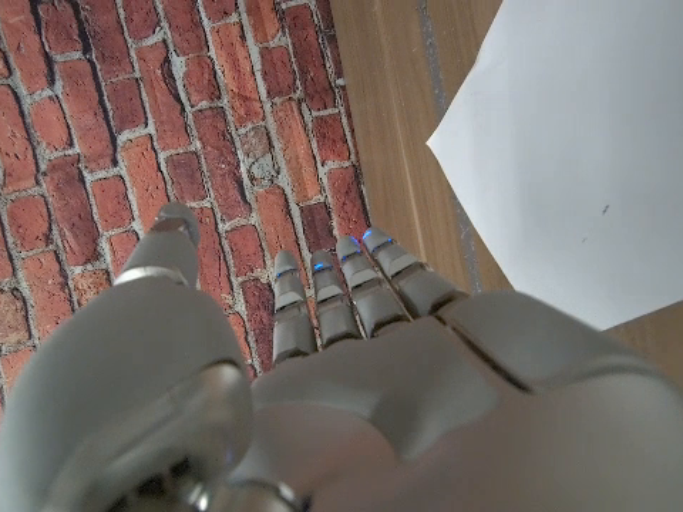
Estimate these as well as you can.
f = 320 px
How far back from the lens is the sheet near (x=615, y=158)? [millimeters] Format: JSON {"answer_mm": 218}
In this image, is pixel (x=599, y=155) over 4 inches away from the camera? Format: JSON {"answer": true}
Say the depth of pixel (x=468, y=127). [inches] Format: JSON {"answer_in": 13.0}
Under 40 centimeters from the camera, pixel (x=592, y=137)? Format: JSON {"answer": true}
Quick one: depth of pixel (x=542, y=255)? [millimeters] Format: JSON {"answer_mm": 278}
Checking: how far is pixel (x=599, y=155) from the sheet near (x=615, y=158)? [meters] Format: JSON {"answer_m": 0.009}
